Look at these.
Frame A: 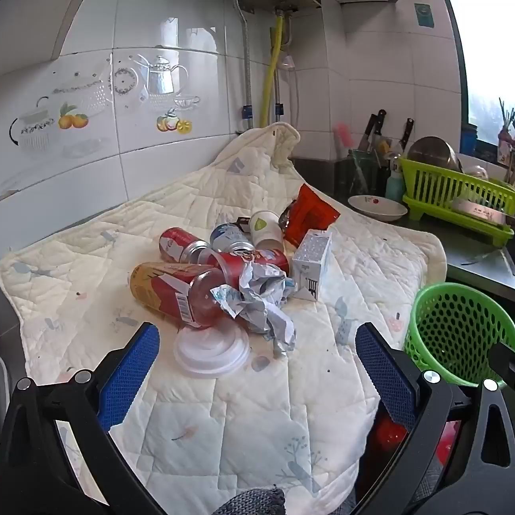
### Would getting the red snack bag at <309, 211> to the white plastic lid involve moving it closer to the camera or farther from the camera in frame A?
Closer

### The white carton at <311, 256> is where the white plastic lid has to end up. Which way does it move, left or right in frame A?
Right

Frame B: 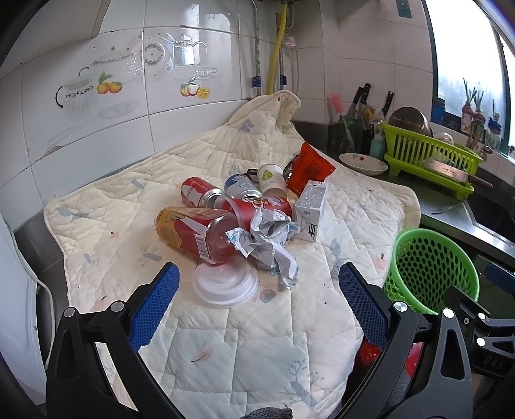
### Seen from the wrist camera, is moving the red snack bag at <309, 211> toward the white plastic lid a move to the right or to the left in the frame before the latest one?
Left

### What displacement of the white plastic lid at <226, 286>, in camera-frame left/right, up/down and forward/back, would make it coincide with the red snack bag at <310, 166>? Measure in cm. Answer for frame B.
Right by 14.2 centimeters, then up by 18.1 centimeters, then forward by 13.9 centimeters

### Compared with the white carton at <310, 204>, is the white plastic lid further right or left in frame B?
Left

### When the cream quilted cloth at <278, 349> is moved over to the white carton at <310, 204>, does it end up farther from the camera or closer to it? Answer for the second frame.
Farther

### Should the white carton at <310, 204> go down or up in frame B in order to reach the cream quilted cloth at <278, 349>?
Down

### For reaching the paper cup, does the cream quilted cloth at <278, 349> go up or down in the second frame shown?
Up

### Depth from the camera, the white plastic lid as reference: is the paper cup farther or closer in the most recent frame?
Farther

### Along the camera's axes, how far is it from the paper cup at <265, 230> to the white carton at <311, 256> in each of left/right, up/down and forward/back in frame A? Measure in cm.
Right by 5.9 centimeters, then down by 4.6 centimeters, then back by 10.1 centimeters

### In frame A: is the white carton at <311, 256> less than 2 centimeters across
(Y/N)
N

